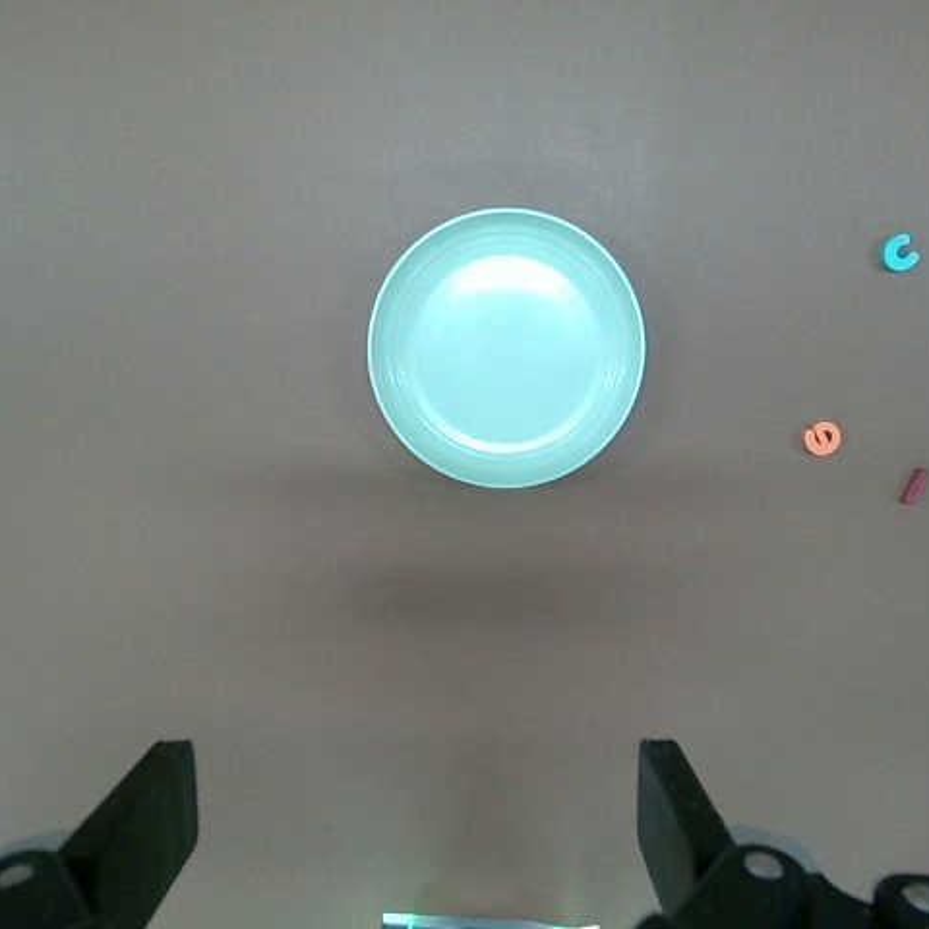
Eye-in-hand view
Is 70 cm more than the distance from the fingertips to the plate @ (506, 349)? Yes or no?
yes
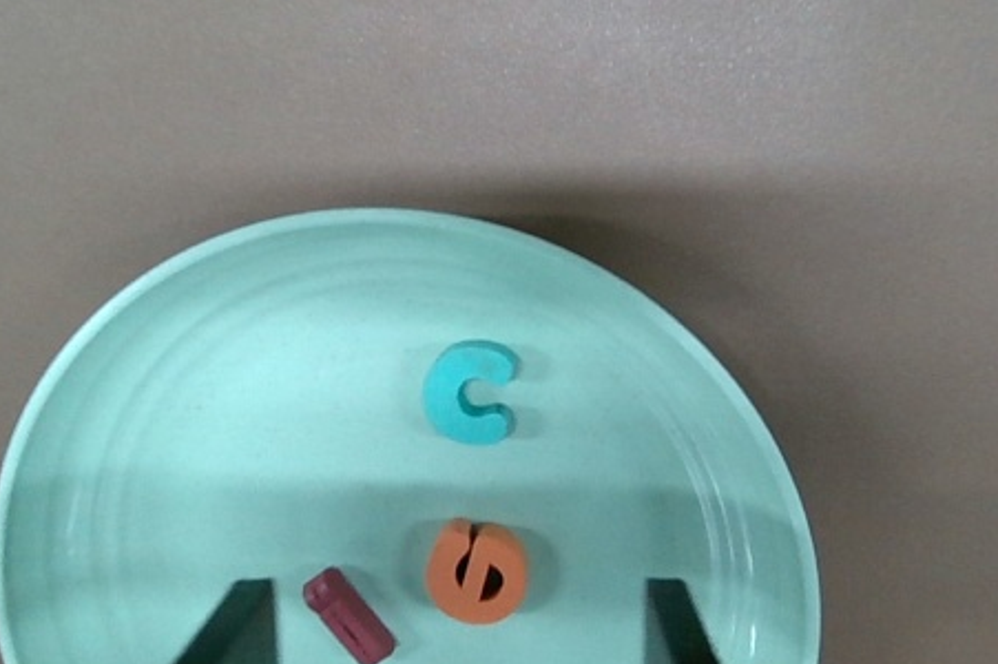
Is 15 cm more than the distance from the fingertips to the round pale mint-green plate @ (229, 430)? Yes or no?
yes
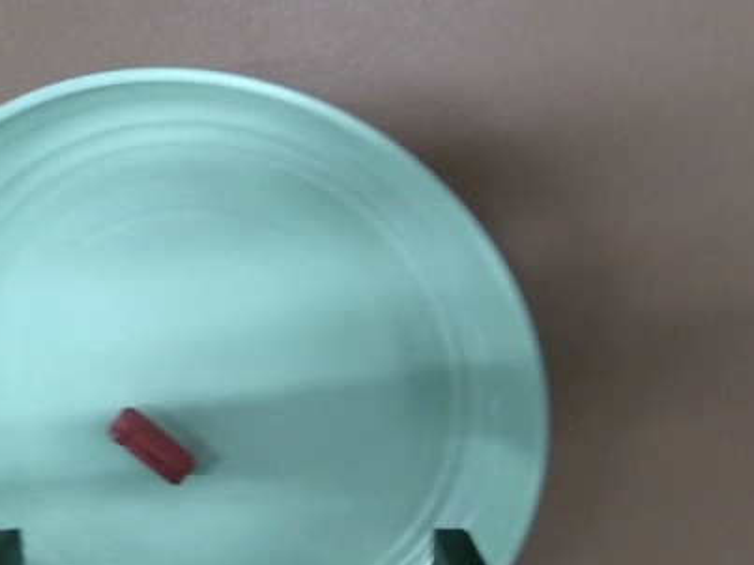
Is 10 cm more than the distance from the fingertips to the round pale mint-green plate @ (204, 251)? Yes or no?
yes
